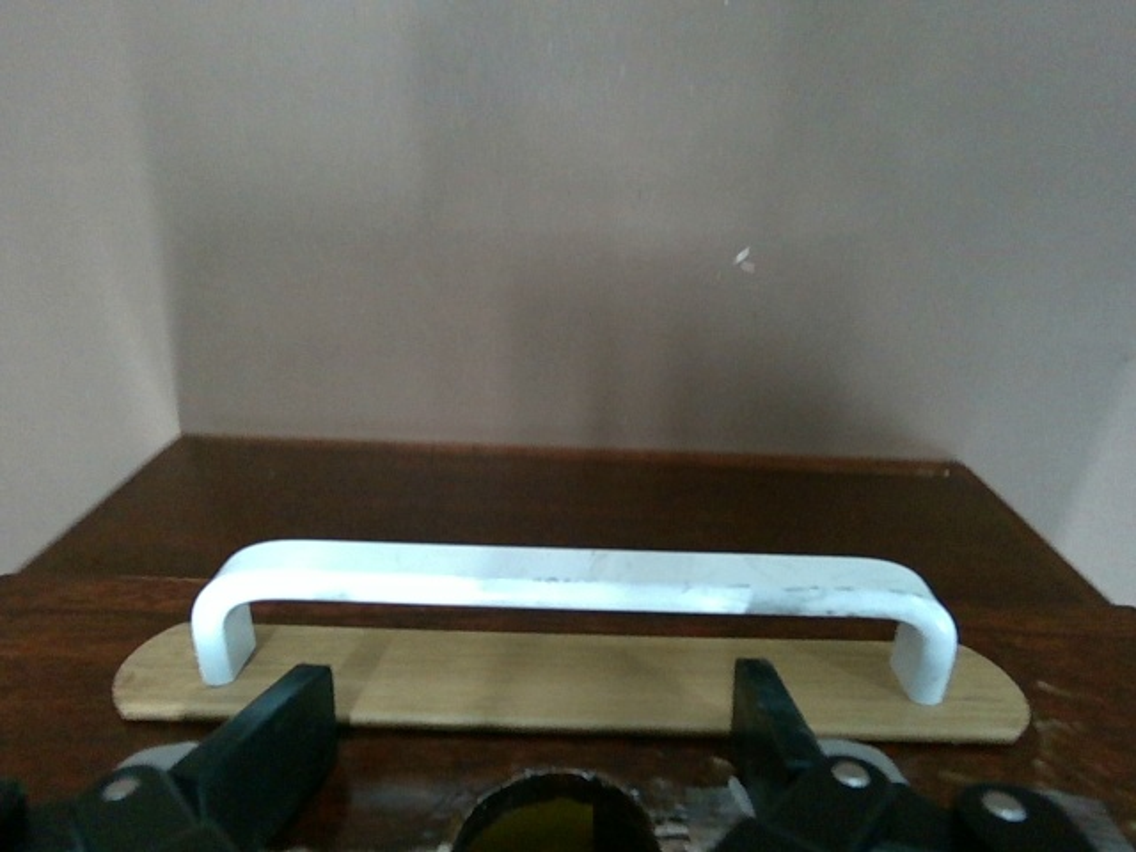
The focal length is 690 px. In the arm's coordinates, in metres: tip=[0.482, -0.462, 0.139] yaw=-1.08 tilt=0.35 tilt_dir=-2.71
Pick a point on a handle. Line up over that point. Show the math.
Handle: at (352, 572)
Going straight down, the gripper lands at: (530, 693)
Error right in the image ≈ -0.037 m
Error up in the image ≈ 0.036 m
Image right, in the arm's axes = (cos(yaw), sin(yaw)) = (cos(-1.08), sin(-1.08)) = (0.471, -0.882)
Image up, in the arm's axes = (-sin(yaw), cos(yaw)) = (0.882, 0.471)
Move = error right × image right + error up × image up = -0.037 × (0.471, -0.882) + 0.036 × (0.882, 0.471) = (0.014, 0.050) m
New position = tip + move = (0.482, -0.462) + (0.014, 0.050) = (0.496, -0.412) m
Length of the move = √(0.014² + 0.050²) = 0.052 m
Lined up already (within 0.02 m)? 0.052 ≥ 0.02, so no
